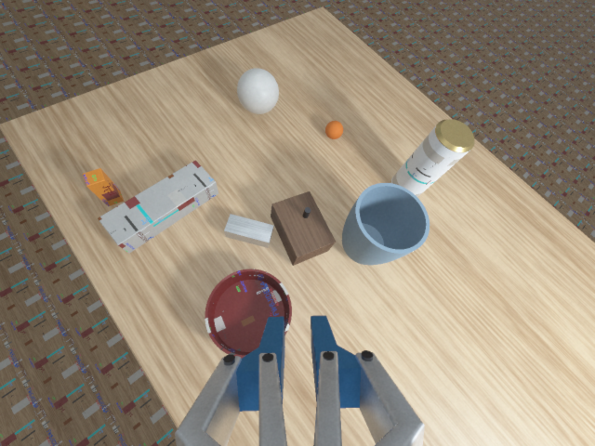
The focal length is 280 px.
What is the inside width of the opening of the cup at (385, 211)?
About 0.08 metres.
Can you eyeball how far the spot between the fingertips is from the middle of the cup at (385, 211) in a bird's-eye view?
About 0.19 metres.
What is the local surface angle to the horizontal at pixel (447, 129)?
About 0 degrees.
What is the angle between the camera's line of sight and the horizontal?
About 65 degrees.
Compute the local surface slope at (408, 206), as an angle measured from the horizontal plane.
About 89 degrees.
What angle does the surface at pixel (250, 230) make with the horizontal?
About 0 degrees.
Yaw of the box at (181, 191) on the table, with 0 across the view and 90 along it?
About 43 degrees.
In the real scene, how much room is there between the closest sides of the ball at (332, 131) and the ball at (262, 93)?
About 0.09 metres.
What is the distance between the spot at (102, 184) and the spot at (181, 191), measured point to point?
About 0.09 metres.
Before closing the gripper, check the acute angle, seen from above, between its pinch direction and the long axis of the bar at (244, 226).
About 14 degrees.
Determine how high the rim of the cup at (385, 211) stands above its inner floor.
About 0.09 metres.
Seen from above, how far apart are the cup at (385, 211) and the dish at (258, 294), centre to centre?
About 0.19 metres.
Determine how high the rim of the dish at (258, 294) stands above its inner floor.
About 0.04 metres.
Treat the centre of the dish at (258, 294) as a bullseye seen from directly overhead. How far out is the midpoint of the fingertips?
About 0.04 metres.
